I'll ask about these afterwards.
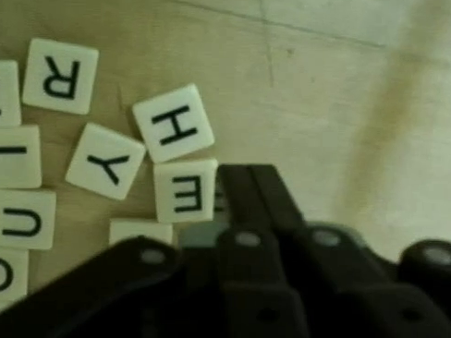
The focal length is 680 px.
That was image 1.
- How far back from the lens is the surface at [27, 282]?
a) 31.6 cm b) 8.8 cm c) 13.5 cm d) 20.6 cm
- d) 20.6 cm
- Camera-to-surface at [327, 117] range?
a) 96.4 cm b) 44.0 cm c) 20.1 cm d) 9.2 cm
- c) 20.1 cm
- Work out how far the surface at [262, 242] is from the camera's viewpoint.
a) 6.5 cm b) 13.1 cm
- b) 13.1 cm
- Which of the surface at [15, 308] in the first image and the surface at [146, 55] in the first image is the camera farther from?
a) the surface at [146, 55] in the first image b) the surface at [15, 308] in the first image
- a) the surface at [146, 55] in the first image
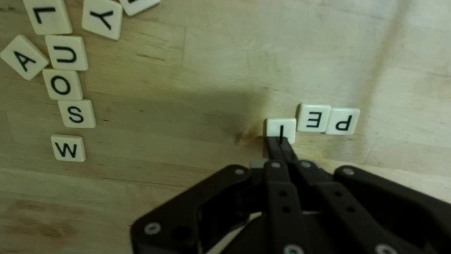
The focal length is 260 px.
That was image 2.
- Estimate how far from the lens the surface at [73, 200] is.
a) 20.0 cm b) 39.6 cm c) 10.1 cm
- a) 20.0 cm
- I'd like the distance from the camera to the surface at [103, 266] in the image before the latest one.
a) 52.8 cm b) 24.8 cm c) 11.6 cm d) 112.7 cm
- c) 11.6 cm
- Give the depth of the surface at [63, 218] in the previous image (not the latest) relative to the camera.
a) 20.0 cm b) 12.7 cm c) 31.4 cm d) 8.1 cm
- a) 20.0 cm
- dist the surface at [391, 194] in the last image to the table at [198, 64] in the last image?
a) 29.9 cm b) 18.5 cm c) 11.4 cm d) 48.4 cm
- c) 11.4 cm
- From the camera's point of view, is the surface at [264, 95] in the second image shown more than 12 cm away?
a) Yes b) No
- a) Yes
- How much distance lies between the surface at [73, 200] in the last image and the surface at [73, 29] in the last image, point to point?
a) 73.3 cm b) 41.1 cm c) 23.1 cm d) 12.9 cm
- d) 12.9 cm
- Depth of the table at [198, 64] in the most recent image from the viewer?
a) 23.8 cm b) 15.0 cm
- b) 15.0 cm
